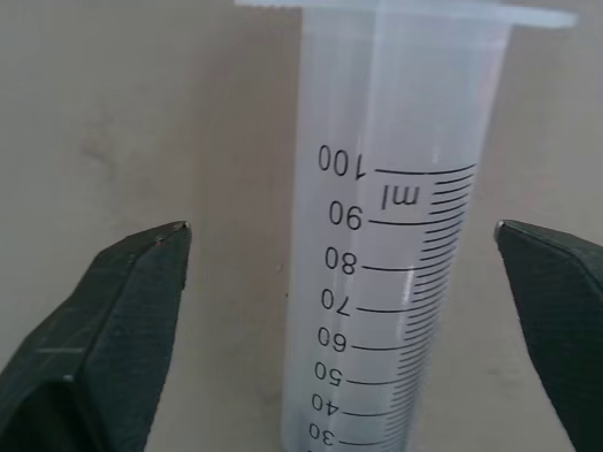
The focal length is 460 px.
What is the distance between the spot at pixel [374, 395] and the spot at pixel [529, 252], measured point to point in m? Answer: roughly 0.044 m
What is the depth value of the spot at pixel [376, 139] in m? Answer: roughly 0.079 m
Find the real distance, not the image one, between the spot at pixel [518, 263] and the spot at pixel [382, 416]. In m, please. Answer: roughly 0.047 m
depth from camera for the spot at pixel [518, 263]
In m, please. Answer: roughly 0.093 m
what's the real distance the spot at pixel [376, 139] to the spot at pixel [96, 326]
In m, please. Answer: roughly 0.052 m
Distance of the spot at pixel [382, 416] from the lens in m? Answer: roughly 0.107 m
